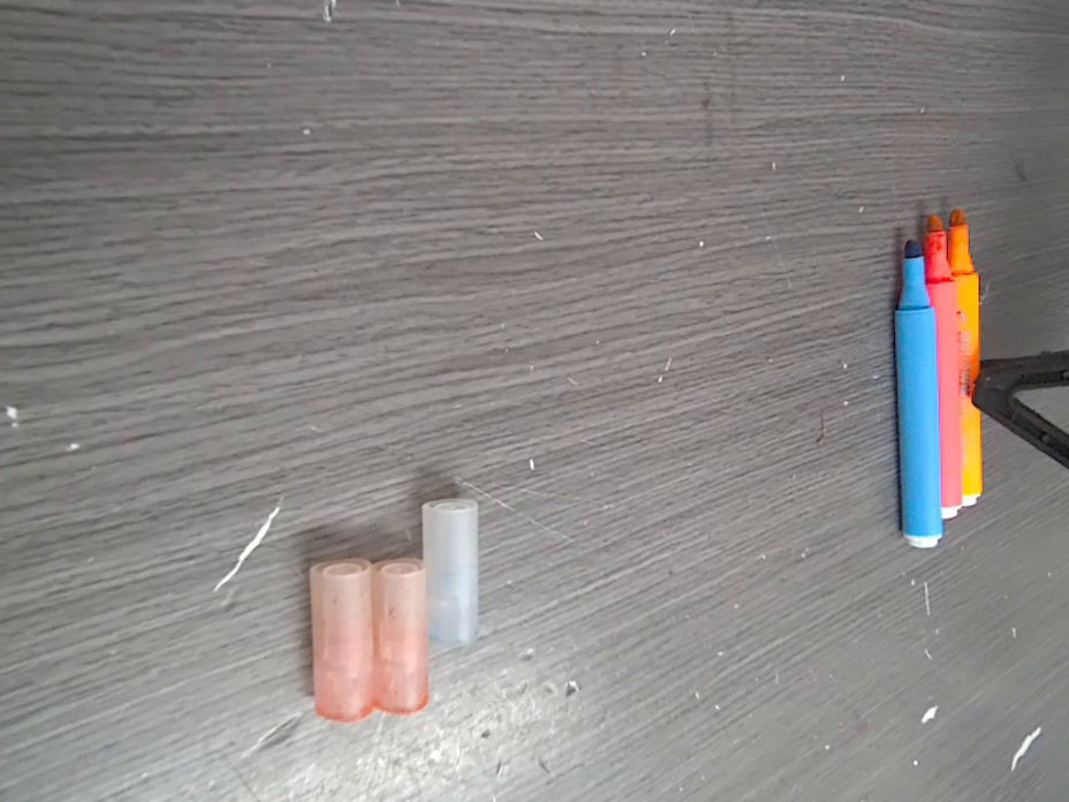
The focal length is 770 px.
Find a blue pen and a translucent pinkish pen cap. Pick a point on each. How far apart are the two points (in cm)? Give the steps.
Blue pen: pixel (917, 322), depth: about 31.9 cm
Translucent pinkish pen cap: pixel (341, 596), depth: about 19.2 cm
Difference across the image: about 22.1 cm
Depth difference = 31.9 - 19.2 = 12.7 cm
Distance = sqrt(difference across the image^2 + depth difference^2) = sqrt(22.1^2 + 12.7^2) = 25.5 cm
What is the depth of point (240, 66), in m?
0.178
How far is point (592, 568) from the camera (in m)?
0.251
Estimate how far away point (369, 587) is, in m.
0.195
